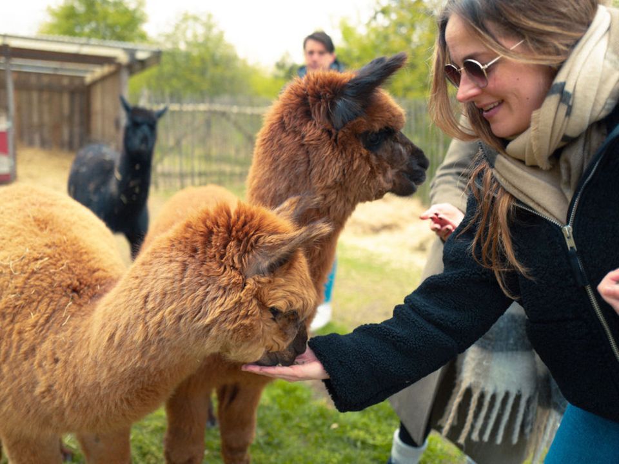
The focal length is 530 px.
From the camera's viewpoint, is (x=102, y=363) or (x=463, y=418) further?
(x=463, y=418)

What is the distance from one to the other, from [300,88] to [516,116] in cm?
124

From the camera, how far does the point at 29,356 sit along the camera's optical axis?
1.90m

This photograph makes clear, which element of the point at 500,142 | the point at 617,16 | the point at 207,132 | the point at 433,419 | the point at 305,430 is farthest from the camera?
the point at 207,132

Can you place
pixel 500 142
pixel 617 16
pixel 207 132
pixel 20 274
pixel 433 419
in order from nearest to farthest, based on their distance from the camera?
pixel 617 16, pixel 500 142, pixel 20 274, pixel 433 419, pixel 207 132

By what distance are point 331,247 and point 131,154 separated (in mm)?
3474

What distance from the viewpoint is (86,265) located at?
2248mm

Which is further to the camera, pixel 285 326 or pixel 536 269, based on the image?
pixel 285 326

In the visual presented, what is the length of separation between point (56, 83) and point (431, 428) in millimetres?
16147

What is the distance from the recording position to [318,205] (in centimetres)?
230

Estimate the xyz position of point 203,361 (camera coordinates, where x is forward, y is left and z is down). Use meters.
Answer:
(2.12, 0.43, 0.52)

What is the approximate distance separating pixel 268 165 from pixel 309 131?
24 centimetres

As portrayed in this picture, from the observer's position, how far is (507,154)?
60.3 inches

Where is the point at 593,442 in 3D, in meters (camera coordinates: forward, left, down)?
(1.51, -0.81, 0.60)

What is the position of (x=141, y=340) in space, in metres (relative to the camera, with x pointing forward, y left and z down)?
(1.67, 0.53, 0.35)

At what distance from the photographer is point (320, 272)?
2.39 meters

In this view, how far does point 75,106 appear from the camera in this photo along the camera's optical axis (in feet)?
51.8

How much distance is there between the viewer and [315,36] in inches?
170

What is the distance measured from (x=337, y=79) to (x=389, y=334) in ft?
4.09

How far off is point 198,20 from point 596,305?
89.2 feet

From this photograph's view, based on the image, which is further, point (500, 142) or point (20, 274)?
point (20, 274)

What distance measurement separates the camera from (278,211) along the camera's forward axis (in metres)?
1.97

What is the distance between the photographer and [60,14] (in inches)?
819
